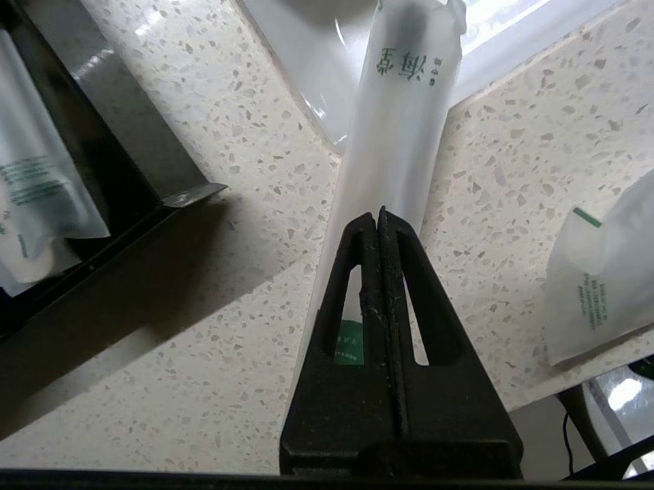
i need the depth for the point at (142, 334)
~22.9 centimeters

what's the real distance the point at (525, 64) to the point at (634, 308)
~9.7 centimeters

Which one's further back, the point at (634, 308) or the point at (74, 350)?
The point at (74, 350)

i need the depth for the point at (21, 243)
~19.4 centimeters

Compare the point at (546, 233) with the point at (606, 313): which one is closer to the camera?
The point at (606, 313)

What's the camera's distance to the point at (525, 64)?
~16.1 centimeters

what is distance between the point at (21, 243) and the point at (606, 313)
~23.6 centimeters

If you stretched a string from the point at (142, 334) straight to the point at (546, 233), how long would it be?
~19.7 centimeters

